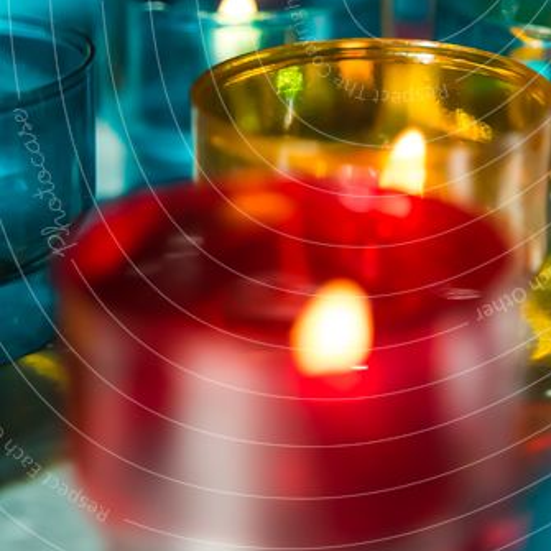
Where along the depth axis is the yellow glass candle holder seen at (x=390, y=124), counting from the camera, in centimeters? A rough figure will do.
33 cm
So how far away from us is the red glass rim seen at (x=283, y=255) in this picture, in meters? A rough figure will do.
0.28 m
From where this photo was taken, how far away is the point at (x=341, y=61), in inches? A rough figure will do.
13 in
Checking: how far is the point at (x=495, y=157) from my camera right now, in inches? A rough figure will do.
11 in
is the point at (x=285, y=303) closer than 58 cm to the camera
Yes
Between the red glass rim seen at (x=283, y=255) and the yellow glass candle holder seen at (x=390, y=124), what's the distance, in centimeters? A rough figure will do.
5 cm
